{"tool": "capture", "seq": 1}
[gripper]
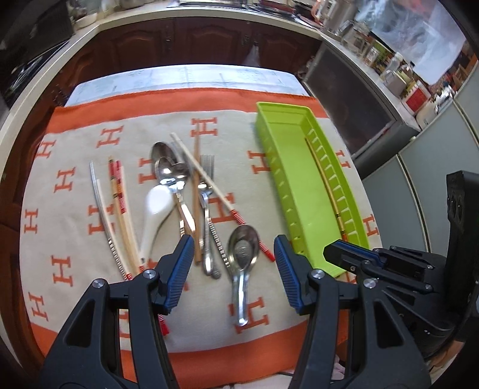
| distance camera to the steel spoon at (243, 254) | 0.217 m. |
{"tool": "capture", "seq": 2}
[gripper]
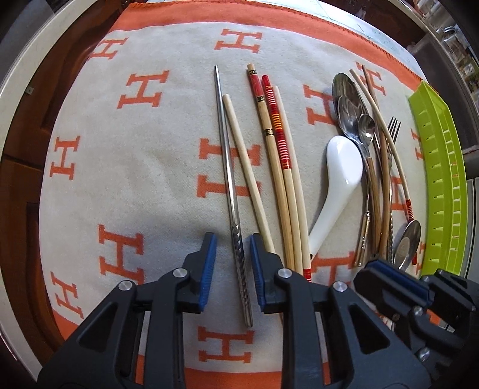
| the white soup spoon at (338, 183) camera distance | 0.114 m. |
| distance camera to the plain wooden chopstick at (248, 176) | 0.125 m. |
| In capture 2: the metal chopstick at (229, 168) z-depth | 0.126 m. |
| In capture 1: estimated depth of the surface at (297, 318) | 0.190 m. |
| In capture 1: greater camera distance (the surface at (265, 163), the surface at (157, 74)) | The surface at (157, 74). |
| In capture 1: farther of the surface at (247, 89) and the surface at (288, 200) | The surface at (247, 89). |
